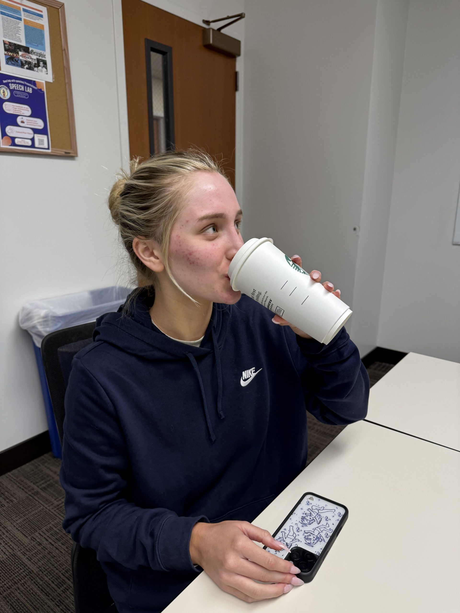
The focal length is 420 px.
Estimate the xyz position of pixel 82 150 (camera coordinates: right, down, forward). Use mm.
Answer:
(-710, -751, 2045)

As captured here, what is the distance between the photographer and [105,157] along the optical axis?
7.06 feet

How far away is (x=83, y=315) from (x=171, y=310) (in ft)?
3.82

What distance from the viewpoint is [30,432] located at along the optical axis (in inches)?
81.5

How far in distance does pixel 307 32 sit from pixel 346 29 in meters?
0.27

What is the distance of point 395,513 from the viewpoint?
0.72m

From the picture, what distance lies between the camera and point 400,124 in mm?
2805

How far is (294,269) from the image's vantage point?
2.30ft

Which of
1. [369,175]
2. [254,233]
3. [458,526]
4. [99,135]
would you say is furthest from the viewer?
[254,233]

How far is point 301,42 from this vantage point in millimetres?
2662

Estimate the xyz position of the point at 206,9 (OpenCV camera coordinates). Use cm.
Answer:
(-14, -180, 258)

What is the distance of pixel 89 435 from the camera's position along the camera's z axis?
0.74 meters

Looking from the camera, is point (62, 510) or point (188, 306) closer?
point (188, 306)

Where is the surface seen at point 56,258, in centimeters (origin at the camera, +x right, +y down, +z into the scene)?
(-83, -23, 203)

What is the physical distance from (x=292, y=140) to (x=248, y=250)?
2400 mm

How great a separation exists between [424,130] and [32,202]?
237 centimetres

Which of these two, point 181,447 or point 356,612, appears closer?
point 356,612

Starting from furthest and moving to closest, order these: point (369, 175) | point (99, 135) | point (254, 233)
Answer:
point (254, 233) > point (369, 175) > point (99, 135)

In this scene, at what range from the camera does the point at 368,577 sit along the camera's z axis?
1.98 feet

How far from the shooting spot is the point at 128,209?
89 cm

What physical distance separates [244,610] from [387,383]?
29.9 inches

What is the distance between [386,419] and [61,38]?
2.01 m
